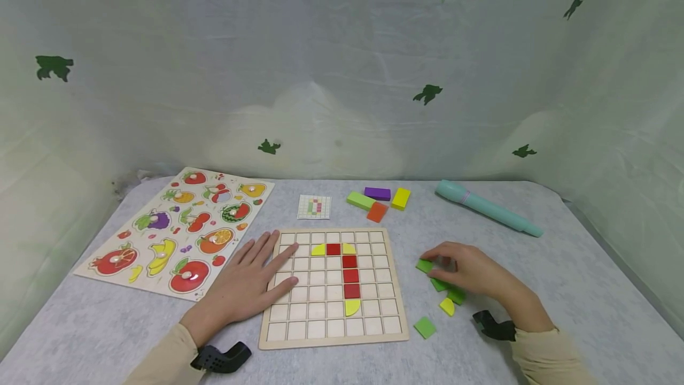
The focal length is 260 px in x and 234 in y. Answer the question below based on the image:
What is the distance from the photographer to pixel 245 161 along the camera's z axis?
596mm

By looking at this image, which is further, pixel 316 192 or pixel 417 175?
pixel 417 175

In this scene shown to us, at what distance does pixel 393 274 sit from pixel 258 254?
0.810 ft

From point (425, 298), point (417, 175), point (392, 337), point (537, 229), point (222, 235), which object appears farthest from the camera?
point (417, 175)

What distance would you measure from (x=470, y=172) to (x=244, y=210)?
56.6 cm

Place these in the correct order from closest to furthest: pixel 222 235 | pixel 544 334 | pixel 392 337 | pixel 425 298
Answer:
pixel 544 334 → pixel 392 337 → pixel 425 298 → pixel 222 235

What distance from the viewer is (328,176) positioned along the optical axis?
64.7 cm

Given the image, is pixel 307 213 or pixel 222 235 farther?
pixel 307 213

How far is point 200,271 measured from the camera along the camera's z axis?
0.43m

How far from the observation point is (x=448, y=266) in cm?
47.5

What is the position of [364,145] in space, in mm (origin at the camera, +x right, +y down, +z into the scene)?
(30, -118, 581)

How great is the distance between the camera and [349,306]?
412 mm

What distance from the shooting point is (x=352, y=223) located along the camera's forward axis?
0.54m

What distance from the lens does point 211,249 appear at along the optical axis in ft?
1.53

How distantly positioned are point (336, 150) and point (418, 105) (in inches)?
8.10

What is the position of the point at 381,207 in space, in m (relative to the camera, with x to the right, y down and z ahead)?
(0.064, 0.038, 0.565)

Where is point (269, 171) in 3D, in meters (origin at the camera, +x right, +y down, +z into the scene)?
(-0.200, -0.056, 0.622)

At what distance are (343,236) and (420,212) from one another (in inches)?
7.47

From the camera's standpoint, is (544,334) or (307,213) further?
(307,213)

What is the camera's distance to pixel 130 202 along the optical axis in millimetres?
536

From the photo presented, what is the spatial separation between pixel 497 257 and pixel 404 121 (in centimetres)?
35.3

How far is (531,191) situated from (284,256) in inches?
24.56

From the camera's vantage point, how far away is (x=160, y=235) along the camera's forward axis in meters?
0.48
